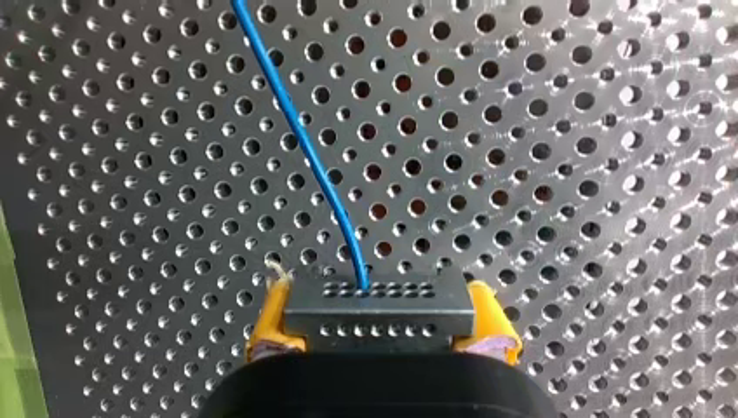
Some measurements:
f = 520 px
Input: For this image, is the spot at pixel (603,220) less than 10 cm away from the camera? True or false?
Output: False.
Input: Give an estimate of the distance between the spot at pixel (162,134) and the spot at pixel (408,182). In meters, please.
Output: 0.130
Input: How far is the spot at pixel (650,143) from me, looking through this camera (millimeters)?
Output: 239
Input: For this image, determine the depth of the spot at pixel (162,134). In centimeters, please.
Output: 27.3
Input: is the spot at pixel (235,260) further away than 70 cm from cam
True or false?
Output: False.
